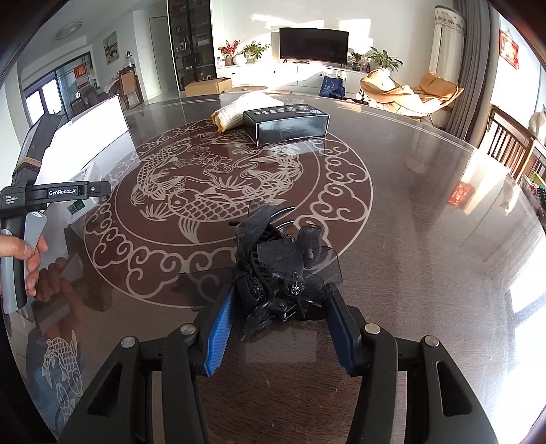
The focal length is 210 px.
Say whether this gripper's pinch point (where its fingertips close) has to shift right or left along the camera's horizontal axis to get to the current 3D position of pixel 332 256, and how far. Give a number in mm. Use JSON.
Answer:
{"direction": "right", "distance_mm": 33}

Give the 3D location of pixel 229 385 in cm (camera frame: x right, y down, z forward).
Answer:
(-2.6, 8.2, 9.2)

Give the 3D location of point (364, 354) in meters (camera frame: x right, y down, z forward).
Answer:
(0.032, 0.044, 0.063)

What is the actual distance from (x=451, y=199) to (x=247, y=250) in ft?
0.791

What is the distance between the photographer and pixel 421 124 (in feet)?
1.146

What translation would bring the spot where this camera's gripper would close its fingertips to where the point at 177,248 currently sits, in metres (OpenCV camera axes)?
(-0.078, -0.026, 0.021)

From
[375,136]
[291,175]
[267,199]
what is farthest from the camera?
[375,136]

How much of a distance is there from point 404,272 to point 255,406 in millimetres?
133

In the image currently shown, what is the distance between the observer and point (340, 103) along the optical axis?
383mm

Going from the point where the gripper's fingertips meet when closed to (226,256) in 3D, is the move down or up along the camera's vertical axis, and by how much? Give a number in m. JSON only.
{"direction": "up", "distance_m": 0.021}

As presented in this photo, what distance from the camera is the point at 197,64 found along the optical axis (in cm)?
223.5

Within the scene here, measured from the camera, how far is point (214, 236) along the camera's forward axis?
15.7 centimetres

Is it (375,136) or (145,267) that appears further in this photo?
(375,136)

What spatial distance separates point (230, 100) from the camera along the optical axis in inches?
16.00

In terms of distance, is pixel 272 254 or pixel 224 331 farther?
pixel 272 254

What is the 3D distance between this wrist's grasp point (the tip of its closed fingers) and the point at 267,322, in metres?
0.023

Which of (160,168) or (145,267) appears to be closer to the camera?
(145,267)

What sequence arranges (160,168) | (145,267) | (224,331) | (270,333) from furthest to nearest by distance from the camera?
(160,168)
(145,267)
(270,333)
(224,331)

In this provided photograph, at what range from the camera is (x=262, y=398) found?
8.8 cm

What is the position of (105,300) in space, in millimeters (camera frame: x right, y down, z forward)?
(-135, 52, 119)

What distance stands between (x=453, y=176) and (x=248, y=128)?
1.004ft

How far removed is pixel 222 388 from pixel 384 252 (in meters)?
0.143

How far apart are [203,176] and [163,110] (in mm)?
412

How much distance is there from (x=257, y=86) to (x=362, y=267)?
116.68 inches

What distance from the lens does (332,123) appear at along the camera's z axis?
29.9 cm

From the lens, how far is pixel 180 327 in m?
0.073

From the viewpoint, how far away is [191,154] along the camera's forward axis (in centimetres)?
24.3
